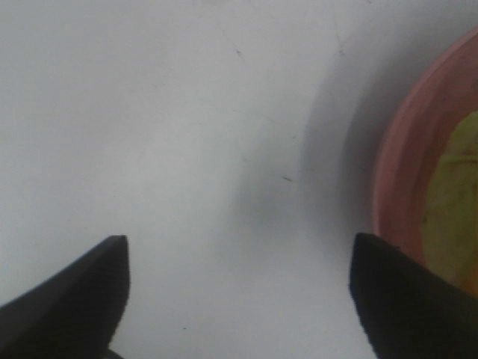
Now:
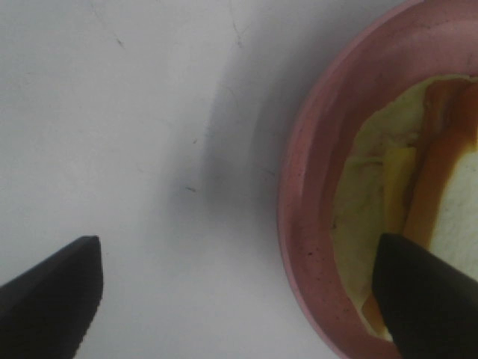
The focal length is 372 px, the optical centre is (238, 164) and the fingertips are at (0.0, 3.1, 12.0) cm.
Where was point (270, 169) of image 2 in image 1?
[360, 165]
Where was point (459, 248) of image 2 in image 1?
out of view
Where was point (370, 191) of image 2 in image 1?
[463, 187]
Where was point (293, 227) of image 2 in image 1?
[383, 221]
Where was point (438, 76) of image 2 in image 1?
out of view
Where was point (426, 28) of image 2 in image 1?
out of view
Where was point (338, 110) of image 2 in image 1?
[435, 112]
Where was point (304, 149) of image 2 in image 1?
[397, 147]
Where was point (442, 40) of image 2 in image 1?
out of view
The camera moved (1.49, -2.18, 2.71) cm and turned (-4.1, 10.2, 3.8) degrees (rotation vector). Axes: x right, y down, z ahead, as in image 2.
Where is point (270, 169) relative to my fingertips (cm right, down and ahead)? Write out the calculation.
Same point in image 1: (360, 165)
Lens distortion: small
Without the rotation = (360, 165) rotated by (4.1, -10.2, -3.8) degrees = (289, 133)
Disparity in y = 133 − 169 = -36 px
Pixels from centre = 133 − 164 = -31 px
Depth = (focal length × move down − pixels from centre × move ahead) ÷ disparity = (372 × (-2.18) − (-31) × 2.71) ÷ (-36) = (-810.96 − (-84.01)) ÷ (-36) = -726.95 ÷ (-36) = 20.2 cm
Right of the camera = (x − centre x) × depth ÷ focal length = (270 − 238) × 20.2 ÷ 372 = 1.7 cm
Down from the camera = (y − centre y) × depth ÷ focal length = (169 − 164) × 20.2 ÷ 372 = 0.3 cm
From the fingertips = (right, down, depth) − fingertips = (1.7, 0.3, 20.2) − (0.0, 3.1, 12.0) = (1.7, -2.8, 8.2) cm
Between the fingers? no
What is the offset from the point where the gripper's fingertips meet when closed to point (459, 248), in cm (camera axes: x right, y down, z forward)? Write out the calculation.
Same point in image 1: out of view, so can't triangulate
Estimated depth ≈ 16.9 cm
Right of the camera = (x − centre x) × depth ÷ focal length = (459 − 238) × 16.9 ÷ 372 = 10.0 cm
Down from the camera = (y − centre y) × depth ÷ focal length = (248 − 164) × 16.9 ÷ 372 = 3.8 cm
From the fingertips = (right, down, depth) − fingertips = (10.0, 3.8, 16.9) − (0.0, 3.1, 12.0) = (10.0, 0.7, 4.9) cm
Between the fingers? no
